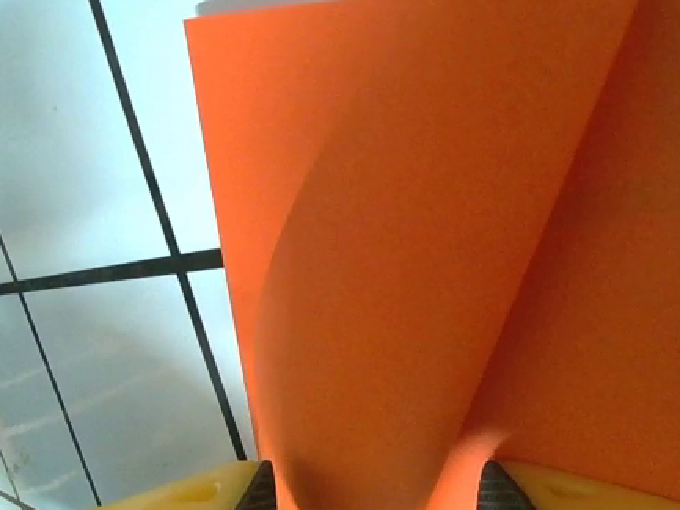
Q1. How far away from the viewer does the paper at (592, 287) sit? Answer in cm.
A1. 7.0 cm

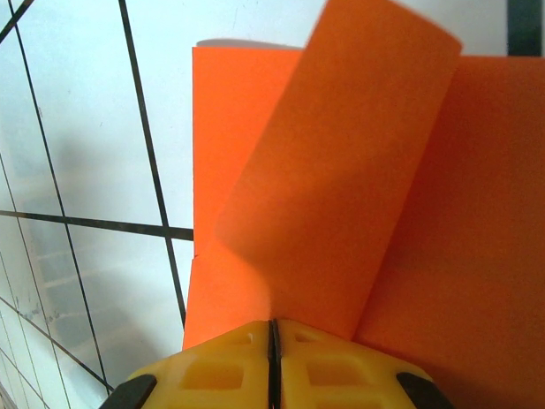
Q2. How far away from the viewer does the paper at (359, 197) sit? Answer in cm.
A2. 6.7 cm

